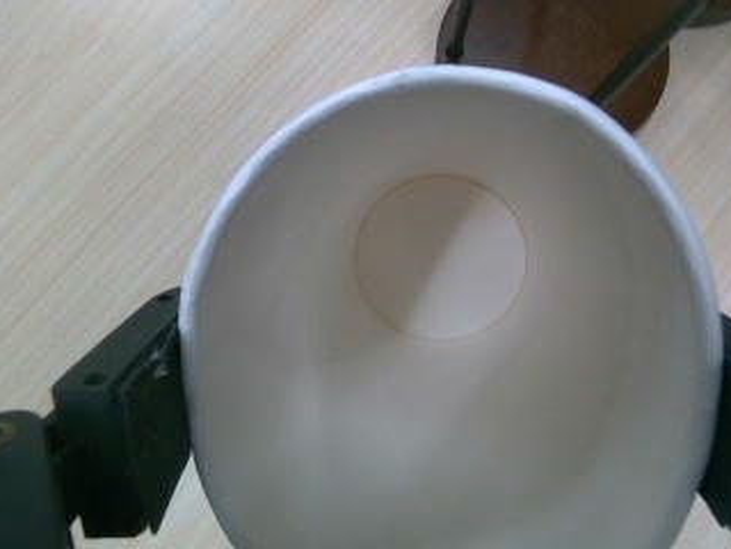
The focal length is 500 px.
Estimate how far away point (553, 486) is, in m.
0.089
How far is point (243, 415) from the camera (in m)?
0.087
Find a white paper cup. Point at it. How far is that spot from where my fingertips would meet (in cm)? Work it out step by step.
Where the fingertips would meet: at (410, 307), depth: about 11.4 cm
White paper cup: at (451, 328), depth: about 16.1 cm
Forward = object depth - fingertip depth = 16.1 - 11.4 = 4.7 cm
Right of the fingertips: about 1.7 cm
Down from the fingertips: about 1.0 cm
Distance = sqrt(forward^2 + right^2 + down^2) = sqrt(4.7^2 + 1.7^2 + 1.0^2) = 5.1 cm
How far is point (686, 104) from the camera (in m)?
0.235
